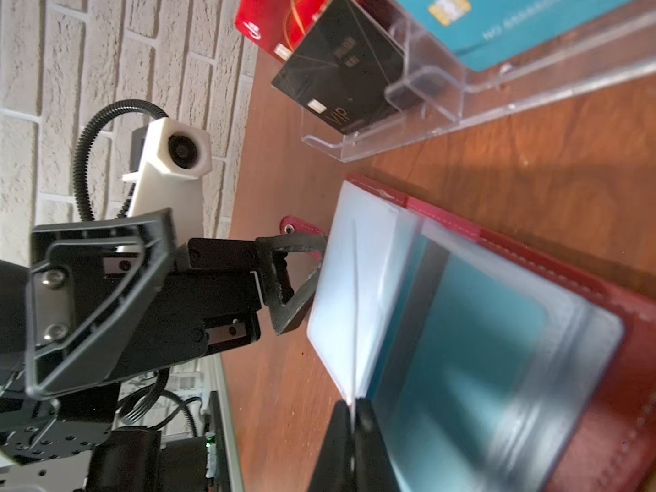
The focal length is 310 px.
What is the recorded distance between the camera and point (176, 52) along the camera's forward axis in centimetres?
56.5

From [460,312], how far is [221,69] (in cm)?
64.7

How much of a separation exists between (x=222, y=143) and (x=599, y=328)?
0.660m

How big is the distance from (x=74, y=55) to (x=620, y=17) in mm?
683

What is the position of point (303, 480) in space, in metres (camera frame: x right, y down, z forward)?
(-0.015, 0.146, 0.209)

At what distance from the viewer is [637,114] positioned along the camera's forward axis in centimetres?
6.6

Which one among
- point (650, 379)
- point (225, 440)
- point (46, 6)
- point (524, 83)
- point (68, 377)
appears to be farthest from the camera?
point (46, 6)

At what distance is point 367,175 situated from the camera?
0.572 ft

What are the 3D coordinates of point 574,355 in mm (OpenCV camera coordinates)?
(61, 25, 72)

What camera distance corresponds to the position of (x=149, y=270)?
0.370 ft

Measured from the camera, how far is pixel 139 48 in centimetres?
54.3

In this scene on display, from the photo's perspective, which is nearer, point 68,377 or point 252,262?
point 68,377

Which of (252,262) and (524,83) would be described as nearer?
(524,83)

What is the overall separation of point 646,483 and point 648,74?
0.085m

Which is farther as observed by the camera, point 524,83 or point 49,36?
point 49,36

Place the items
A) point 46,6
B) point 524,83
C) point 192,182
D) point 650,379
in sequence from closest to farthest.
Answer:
point 650,379
point 524,83
point 192,182
point 46,6

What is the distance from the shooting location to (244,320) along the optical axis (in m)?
0.223

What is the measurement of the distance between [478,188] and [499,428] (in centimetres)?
7.1

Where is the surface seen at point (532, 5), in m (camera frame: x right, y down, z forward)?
(0.055, -0.060, 0.077)

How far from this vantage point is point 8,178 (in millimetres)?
522

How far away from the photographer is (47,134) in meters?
0.525

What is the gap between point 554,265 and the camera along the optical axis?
0.079 metres
